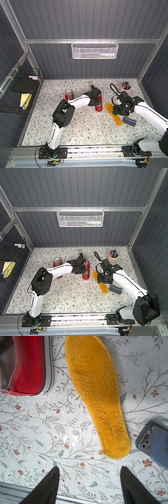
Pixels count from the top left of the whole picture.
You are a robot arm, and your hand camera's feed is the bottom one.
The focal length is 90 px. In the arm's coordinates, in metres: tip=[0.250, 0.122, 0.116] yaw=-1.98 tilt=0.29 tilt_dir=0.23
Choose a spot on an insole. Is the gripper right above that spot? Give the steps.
Insole: at (99, 398)
Where the gripper would land: (100, 432)
Offset right in the image ≈ -0.005 m
Offset up in the image ≈ 0.063 m
Image right, in the arm's axes = (cos(yaw), sin(yaw)) = (cos(-1.98), sin(-1.98)) = (-0.398, -0.917)
Image up, in the arm's axes = (-sin(yaw), cos(yaw)) = (0.917, -0.398)
Move = offset right * image right + offset up * image up = -0.005 * (-0.398, -0.917) + 0.063 * (0.917, -0.398) = (0.060, -0.020) m
Goal = tip + move = (0.250, 0.122) + (0.060, -0.020) = (0.310, 0.102) m
Distance to move = sqrt(0.060^2 + (-0.020)^2) = 0.063 m
Lined up (within 0.02 m)? 0.063 >= 0.02, so no
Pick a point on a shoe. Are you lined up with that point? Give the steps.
Shoe: at (25, 364)
Where the gripper would land: (100, 432)
Offset right in the image ≈ -0.114 m
Offset up in the image ≈ 0.111 m
Image right, in the arm's axes = (cos(yaw), sin(yaw)) = (cos(-1.98), sin(-1.98)) = (-0.398, -0.917)
Image up, in the arm's axes = (-sin(yaw), cos(yaw)) = (0.917, -0.398)
Move = offset right * image right + offset up * image up = -0.114 * (-0.398, -0.917) + 0.111 * (0.917, -0.398) = (0.147, 0.060) m
Goal = tip + move = (0.250, 0.122) + (0.147, 0.060) = (0.397, 0.182) m
Distance to move = sqrt(0.147^2 + 0.060^2) = 0.159 m
Lined up (within 0.02 m)? 0.159 >= 0.02, so no
